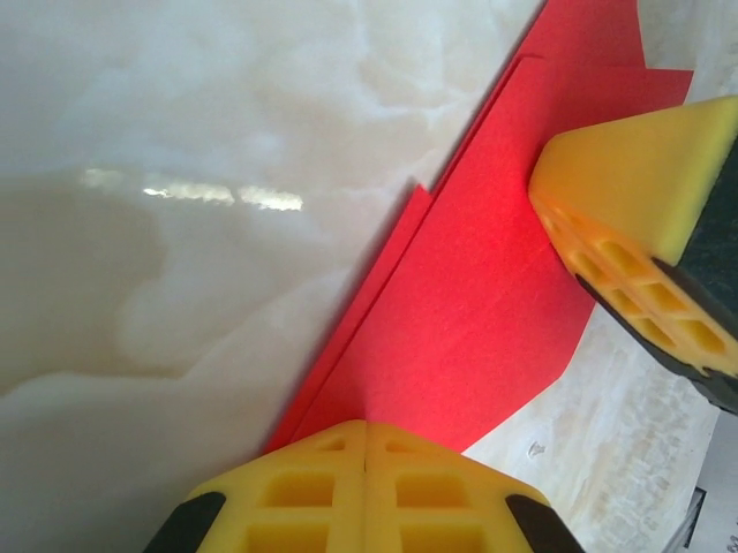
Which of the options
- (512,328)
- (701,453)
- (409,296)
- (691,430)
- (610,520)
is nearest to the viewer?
(409,296)

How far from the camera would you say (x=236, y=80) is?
0.061 metres

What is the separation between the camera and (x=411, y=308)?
0.314 feet

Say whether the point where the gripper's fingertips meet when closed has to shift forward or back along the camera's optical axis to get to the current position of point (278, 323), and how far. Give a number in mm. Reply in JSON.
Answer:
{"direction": "back", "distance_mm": 19}

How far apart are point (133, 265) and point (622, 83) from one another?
14.2cm

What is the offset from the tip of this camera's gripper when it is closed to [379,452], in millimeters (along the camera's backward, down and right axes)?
(17, -5, 2)

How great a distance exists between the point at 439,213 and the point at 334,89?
0.035 meters

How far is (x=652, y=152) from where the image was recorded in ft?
0.285

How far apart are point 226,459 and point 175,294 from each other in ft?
0.100

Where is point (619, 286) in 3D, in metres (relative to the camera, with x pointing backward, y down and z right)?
(-0.110, 0.001, 0.063)

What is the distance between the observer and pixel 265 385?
0.076m

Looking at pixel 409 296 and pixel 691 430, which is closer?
pixel 409 296

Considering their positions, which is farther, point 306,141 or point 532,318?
point 532,318

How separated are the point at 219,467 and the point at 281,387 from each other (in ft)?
0.053

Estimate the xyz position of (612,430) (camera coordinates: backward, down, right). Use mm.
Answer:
(-220, 73, 123)

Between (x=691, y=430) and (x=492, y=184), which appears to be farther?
(x=691, y=430)

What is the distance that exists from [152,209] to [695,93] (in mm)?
213

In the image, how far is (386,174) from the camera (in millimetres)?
82

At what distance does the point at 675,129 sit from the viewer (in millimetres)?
84

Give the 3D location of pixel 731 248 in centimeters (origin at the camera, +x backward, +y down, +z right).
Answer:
(-7.7, -0.6, 6.3)

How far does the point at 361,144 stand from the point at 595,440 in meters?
0.193

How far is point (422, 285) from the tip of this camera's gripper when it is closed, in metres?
0.035

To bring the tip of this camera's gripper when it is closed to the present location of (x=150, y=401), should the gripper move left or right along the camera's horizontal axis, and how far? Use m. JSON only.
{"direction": "left", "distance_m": 0.031}

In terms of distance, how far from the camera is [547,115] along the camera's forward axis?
0.364 ft

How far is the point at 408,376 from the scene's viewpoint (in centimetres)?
10.1

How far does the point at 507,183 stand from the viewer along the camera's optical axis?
0.107 meters

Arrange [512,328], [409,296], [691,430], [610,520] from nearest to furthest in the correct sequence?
[409,296], [512,328], [610,520], [691,430]
